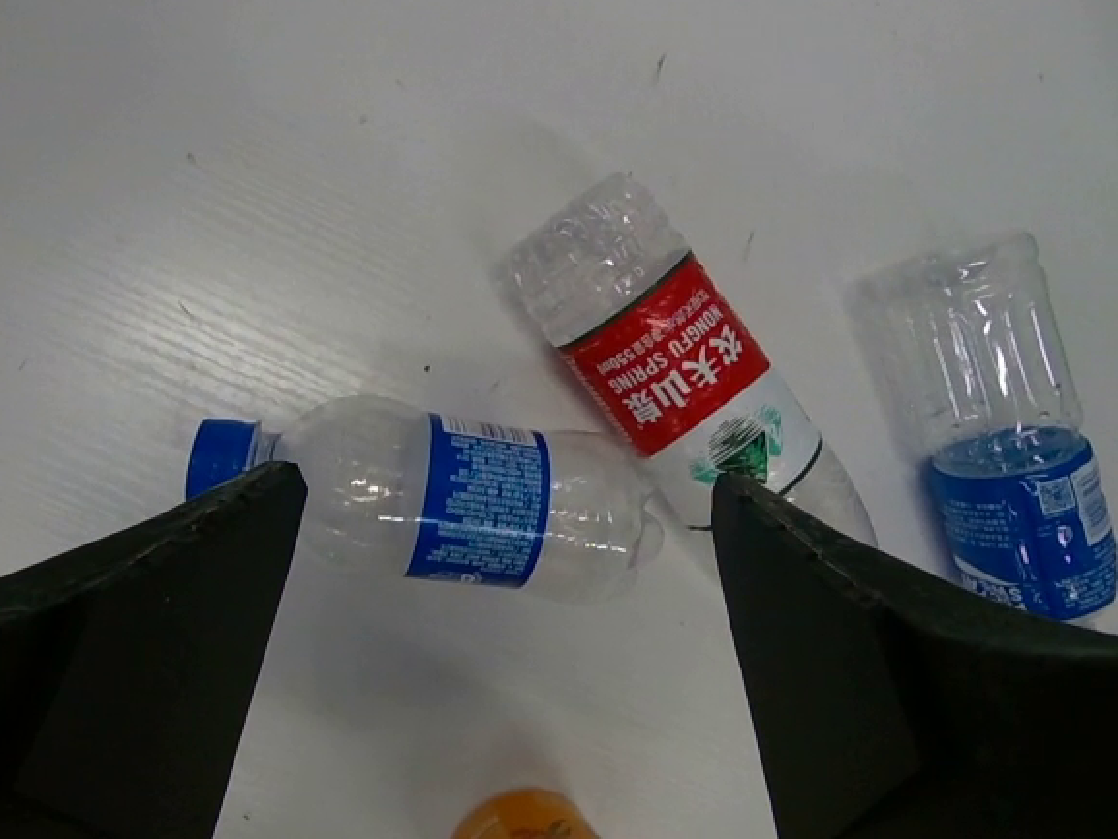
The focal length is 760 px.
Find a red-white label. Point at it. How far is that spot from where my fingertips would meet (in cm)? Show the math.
Where the fingertips would meet: at (501, 485), depth ≈ 14.9 cm
Red-white label: at (677, 355), depth ≈ 25.9 cm
Ahead = object depth - fingertip depth = 25.9 - 14.9 = 11.0 cm
Right of the fingertips ≈ 5.5 cm
Down from the fingertips ≈ -3.2 cm
Distance = sqrt(ahead^2 + right^2 + down^2) = sqrt(11.0^2 + 5.5^2 + (-3.2)^2) = 12.7 cm
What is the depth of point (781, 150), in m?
0.346
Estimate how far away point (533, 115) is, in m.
0.311
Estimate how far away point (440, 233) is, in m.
0.298
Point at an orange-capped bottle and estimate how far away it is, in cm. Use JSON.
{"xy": [522, 824], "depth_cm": 27.3}
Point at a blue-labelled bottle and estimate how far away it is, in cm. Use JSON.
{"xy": [965, 340], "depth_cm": 33.1}
